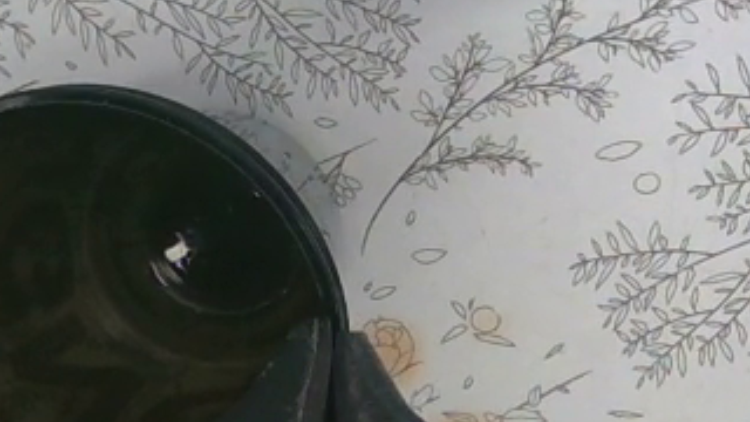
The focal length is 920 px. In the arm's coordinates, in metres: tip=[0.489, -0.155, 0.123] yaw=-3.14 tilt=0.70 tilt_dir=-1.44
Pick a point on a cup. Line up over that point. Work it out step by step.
Cup: at (55, 301)
Going straight down, the gripper lands at: (377, 235)
Gap right in the picture ≈ -0.064 m
Gap up in the picture ≈ -0.004 m
Picture right, in the arm's axes = (cos(yaw), sin(yaw)) = (cos(-3.14), sin(-3.14)) = (-1.000, -0.002)
Picture up, in the arm's axes = (-sin(yaw), cos(yaw)) = (0.002, -1.000)
Move = gap right × picture right + gap up × picture up = -0.064 × (-1.000, -0.002) + (-0.004) × (0.002, -1.000) = (0.064, 0.004) m
Target = tip + move = (0.489, -0.155) + (0.064, 0.004) = (0.553, -0.151) m
Length of the move = √(0.064² + 0.004²) = 0.064 m
Lined up before the move (within 0.02 m)? 0.064 ≥ 0.02, so no
